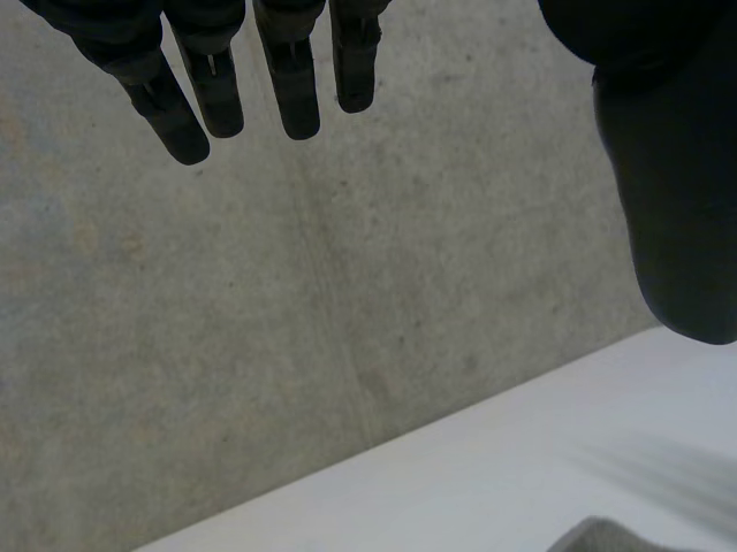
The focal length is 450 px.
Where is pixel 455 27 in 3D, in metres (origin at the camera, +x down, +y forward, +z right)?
(-0.451, 0.800, 0.153)

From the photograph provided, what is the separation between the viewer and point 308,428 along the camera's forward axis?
70.3 cm

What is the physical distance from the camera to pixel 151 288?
639mm

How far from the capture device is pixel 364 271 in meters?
0.738

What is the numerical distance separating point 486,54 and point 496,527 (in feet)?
2.497

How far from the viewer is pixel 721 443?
0.489m

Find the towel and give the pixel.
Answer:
(609,538)

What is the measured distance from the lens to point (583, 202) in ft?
2.883

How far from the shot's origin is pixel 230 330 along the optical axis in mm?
671

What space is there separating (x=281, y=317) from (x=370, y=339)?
14.8 centimetres

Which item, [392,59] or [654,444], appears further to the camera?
[392,59]

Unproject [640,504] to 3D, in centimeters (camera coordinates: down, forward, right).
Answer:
(21.6, 43.0, 26.1)

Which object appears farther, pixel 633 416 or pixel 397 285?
pixel 397 285

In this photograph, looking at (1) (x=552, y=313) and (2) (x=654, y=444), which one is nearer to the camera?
(2) (x=654, y=444)

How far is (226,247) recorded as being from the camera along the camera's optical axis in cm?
67.2

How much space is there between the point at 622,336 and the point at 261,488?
73.4 centimetres

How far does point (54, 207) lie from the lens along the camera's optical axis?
60.4 centimetres

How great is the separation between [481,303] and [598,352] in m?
0.269
